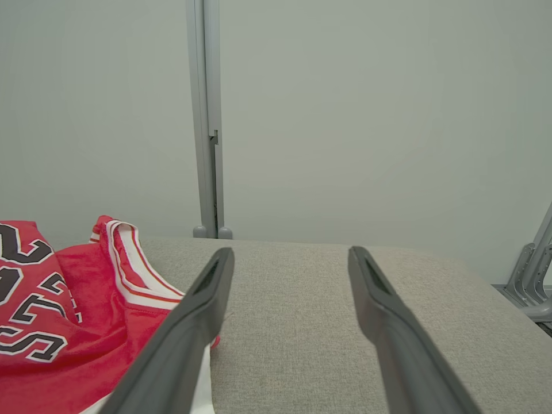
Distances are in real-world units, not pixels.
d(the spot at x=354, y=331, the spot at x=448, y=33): 722 mm
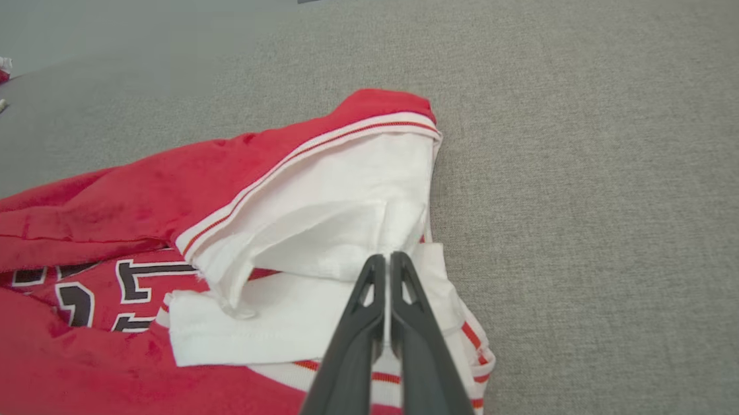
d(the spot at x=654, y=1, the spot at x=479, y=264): 277 mm
